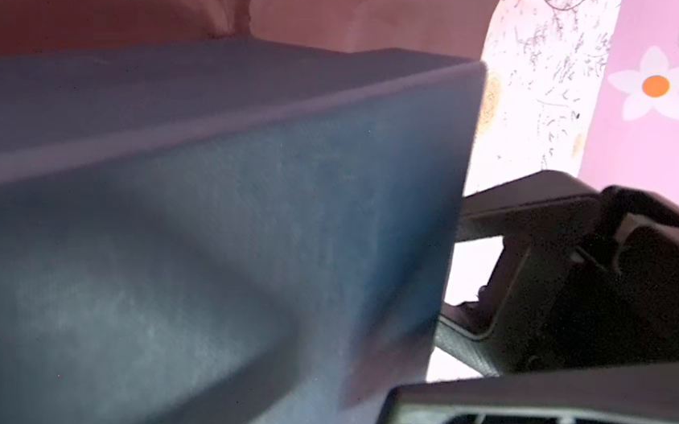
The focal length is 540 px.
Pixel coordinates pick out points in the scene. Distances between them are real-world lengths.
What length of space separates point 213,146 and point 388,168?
0.171ft

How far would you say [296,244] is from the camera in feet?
0.326

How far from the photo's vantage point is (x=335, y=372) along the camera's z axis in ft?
0.408

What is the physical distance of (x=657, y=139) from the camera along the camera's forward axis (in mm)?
623

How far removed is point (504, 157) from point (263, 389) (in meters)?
0.349

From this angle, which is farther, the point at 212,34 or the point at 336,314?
the point at 212,34

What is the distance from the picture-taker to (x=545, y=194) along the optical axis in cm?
19.2

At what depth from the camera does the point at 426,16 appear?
0.278 meters

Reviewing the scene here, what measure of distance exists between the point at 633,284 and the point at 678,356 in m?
0.019

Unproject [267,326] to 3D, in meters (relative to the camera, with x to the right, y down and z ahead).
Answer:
(-0.013, 0.019, 0.099)

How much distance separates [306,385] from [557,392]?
48mm

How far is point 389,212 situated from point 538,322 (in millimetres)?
100

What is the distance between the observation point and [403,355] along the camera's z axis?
0.497 feet

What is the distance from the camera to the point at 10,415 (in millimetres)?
57

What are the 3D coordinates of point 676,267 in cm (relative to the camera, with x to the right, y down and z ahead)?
(7.7, 1.1, 17.3)

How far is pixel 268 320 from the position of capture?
0.099 m

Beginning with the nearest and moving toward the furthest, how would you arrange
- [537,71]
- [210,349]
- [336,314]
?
1. [210,349]
2. [336,314]
3. [537,71]

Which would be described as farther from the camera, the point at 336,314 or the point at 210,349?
the point at 336,314

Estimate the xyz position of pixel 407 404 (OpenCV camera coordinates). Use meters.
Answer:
(0.011, 0.036, 0.126)

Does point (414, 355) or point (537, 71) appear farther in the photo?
point (537, 71)

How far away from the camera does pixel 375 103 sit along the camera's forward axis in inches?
4.28

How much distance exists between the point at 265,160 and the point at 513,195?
122mm

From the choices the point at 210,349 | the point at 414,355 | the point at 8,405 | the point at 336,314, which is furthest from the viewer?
the point at 414,355
